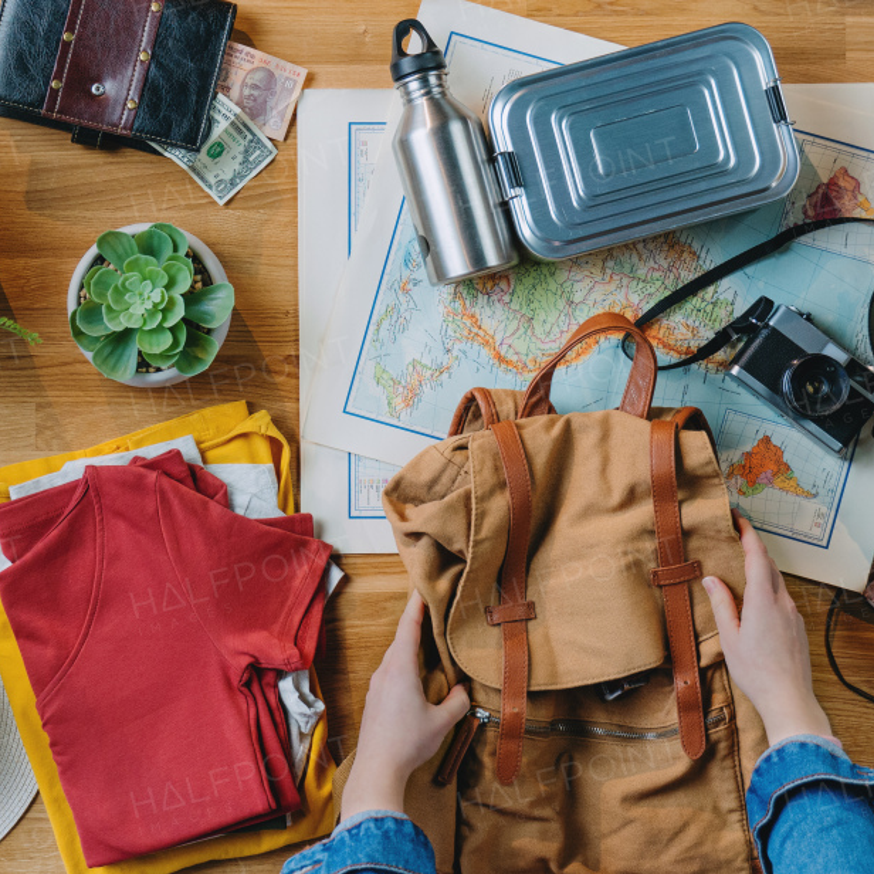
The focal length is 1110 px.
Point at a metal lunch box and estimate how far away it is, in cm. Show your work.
Location: (643, 142)
Opposite edges: (498, 182), (781, 102)
Size in pixels = √((781 − 498)² + (182 − 102)²) = 294 px
True size ≈ 22.6 cm
Distance = focal length × true size ÷ size in pixels = 1110 × 22.6 ÷ 294 = 85.3 cm
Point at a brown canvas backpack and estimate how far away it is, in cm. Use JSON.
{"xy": [565, 640], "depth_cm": 85.0}
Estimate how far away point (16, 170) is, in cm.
91.6
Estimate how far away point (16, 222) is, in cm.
91.9
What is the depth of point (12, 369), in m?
0.926
